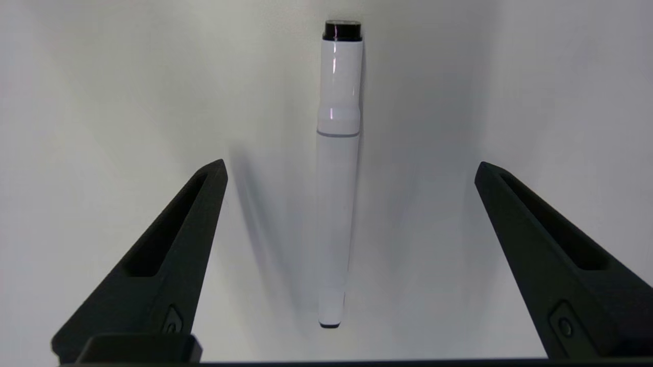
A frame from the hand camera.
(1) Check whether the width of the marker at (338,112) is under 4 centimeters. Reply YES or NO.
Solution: YES
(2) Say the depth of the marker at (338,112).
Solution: It's 12.3 centimeters away.
